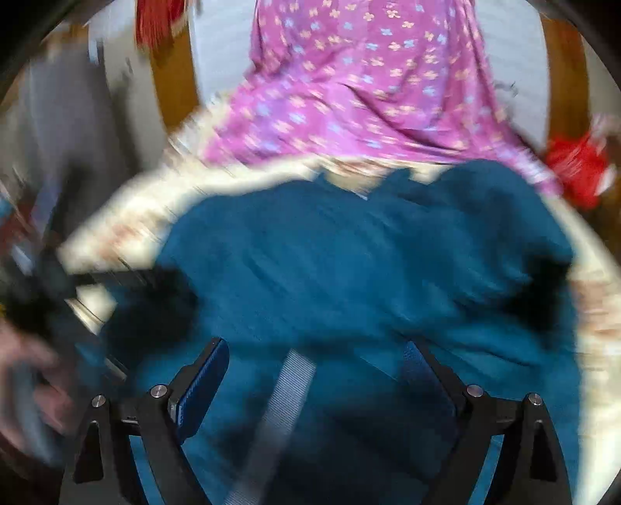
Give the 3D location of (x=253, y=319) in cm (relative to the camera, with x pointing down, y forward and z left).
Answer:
(3.7, 19.8, 5.0)

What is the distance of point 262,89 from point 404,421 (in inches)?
37.70

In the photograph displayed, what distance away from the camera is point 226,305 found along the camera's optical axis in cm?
21.0

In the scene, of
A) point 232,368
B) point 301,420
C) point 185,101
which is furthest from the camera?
point 185,101

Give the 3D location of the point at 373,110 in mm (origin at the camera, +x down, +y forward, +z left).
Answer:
(-600, 702, -223)

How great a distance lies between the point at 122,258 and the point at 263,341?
39.9 cm

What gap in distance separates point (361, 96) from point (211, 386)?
0.937m

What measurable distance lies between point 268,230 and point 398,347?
0.169 metres

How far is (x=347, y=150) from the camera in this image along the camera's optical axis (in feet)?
2.227

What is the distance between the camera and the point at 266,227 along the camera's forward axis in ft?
0.818

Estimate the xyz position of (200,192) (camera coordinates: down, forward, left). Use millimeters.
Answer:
(-204, 516, 274)

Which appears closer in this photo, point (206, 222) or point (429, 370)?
point (429, 370)

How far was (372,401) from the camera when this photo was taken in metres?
0.141

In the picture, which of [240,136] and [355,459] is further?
[240,136]

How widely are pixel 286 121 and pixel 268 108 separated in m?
0.089

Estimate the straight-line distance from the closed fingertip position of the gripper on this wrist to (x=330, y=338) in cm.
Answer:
5.6

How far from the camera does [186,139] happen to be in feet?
2.643

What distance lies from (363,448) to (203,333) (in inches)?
6.29

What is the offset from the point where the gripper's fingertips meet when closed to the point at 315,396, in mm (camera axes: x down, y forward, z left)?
(47, 20, -1)

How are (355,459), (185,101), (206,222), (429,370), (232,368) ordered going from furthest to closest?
(185,101) > (206,222) > (232,368) > (355,459) > (429,370)

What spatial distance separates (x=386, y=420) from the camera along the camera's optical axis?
129 millimetres

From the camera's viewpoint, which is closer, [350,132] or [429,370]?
[429,370]

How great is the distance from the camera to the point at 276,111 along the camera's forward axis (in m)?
0.630

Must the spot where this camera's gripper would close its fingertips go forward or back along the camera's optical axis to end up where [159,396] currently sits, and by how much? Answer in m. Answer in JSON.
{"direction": "back", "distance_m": 0.067}

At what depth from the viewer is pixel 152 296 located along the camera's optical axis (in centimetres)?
22.4

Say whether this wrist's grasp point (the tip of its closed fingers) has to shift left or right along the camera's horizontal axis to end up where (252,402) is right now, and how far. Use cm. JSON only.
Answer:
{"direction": "left", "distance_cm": 4.4}

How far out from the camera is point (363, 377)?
15.6 cm
